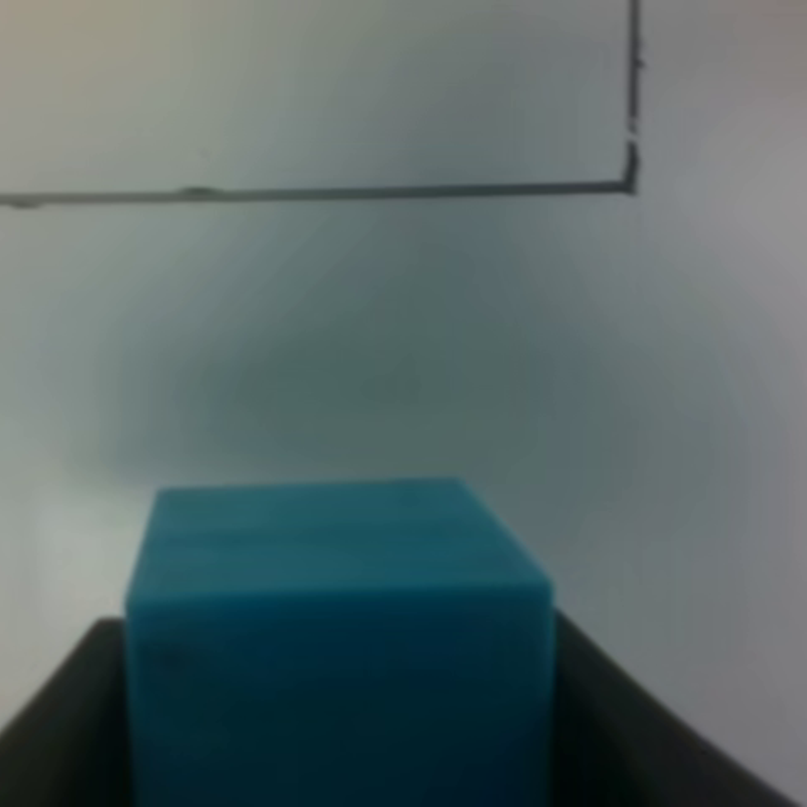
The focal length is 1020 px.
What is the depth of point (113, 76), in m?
0.220
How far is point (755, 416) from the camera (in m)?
0.227
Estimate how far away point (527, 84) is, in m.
0.220
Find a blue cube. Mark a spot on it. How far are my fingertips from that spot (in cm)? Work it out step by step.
Where the fingertips would meet: pixel (302, 660), depth ≈ 12.0 cm
Blue cube: pixel (342, 643), depth ≈ 10.0 cm
Forward = object depth − fingertip depth = 10.0 − 12.0 = -2.0 cm
Right of the fingertips ≈ 0.3 cm
Down from the fingertips ≈ -0.7 cm
Straight-line distance = √(forward² + right² + down²) = √((-2.0)² + 0.3² + (-0.7)²) = 2.1 cm
